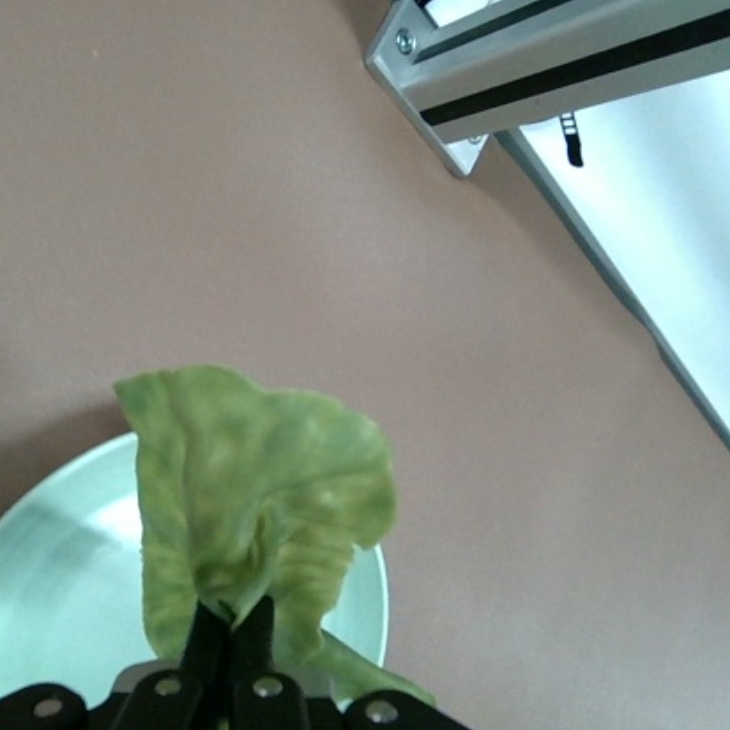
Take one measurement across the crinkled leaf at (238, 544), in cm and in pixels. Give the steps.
Real size ≈ 5.5 cm
Edge pixels: (142, 557), (391, 526)
Size in the image = √((391 - 142)² + (557 - 526)²) = 251 px
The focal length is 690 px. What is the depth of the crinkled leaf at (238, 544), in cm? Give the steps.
Distance from the camera = focal length · real size / size in the image = 690 · 5.5 / 251 = 15.1 cm
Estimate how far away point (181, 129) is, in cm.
26.2
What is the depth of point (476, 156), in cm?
34.7
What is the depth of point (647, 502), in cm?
48.4
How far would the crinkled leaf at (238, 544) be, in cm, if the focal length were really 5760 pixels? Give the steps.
Distance from the camera = focal length · real size / size in the image = 5760 · 5.5 / 251 = 126.2 cm
